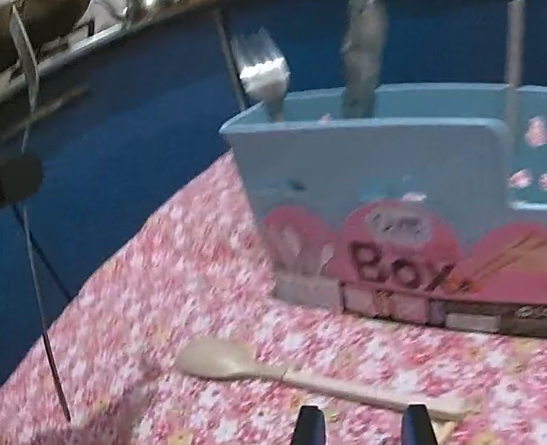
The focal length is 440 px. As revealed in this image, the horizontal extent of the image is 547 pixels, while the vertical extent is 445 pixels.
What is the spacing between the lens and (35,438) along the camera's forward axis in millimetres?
232

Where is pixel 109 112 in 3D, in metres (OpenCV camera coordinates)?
(-0.244, -0.168, 0.599)

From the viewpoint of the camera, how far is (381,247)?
0.667ft

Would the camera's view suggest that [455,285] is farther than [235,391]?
No

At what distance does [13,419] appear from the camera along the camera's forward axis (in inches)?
10.01

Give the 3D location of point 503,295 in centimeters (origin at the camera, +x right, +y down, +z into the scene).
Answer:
(10.8, 3.2, 18.3)

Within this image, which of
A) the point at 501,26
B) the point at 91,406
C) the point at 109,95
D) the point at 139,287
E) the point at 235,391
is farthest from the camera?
the point at 501,26

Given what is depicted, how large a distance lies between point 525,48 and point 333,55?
1.810ft

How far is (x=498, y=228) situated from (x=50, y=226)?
62.4 cm

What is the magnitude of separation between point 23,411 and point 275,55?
29.5 centimetres

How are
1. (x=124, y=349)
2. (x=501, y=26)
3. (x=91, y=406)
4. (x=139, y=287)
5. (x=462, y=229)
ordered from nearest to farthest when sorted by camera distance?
(x=462, y=229)
(x=91, y=406)
(x=124, y=349)
(x=139, y=287)
(x=501, y=26)

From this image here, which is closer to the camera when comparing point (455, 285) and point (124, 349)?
point (455, 285)

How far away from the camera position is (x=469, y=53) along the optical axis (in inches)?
32.99

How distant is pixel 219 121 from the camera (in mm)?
682

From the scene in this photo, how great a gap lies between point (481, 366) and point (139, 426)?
7.26 inches

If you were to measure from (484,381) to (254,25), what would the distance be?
24.52 inches

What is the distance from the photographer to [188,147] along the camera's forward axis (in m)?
0.675

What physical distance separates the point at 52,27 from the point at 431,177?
2.570 feet

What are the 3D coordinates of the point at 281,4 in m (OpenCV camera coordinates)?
(-0.003, -0.353, 0.645)

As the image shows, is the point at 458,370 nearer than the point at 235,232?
Yes

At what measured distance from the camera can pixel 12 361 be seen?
63.4 cm

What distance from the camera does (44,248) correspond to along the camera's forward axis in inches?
24.26

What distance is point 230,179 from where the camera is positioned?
0.458 metres
